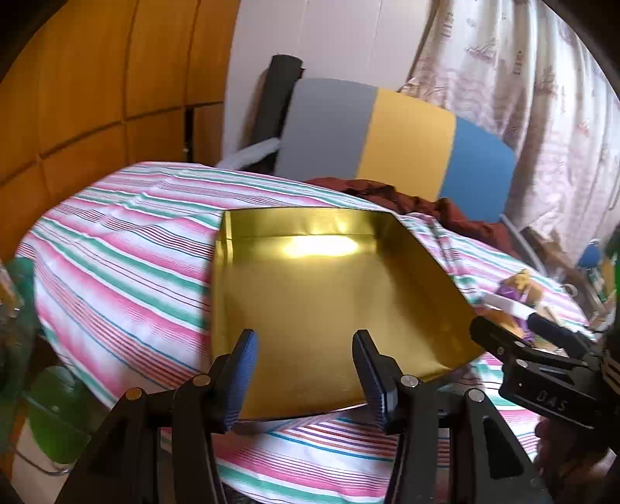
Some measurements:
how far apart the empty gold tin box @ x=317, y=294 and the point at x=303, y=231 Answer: 12.4 centimeters
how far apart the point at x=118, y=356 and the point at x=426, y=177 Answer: 112.6 centimeters
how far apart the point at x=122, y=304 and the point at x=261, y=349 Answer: 18.2 centimeters
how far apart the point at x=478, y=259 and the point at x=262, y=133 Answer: 109.3 centimeters
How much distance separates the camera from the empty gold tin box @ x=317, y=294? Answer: 28.9 centimeters
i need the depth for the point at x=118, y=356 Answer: 17.8 centimeters
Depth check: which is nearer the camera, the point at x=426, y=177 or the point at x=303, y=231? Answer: the point at x=303, y=231
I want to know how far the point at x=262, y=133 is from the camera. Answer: 105.2 centimeters
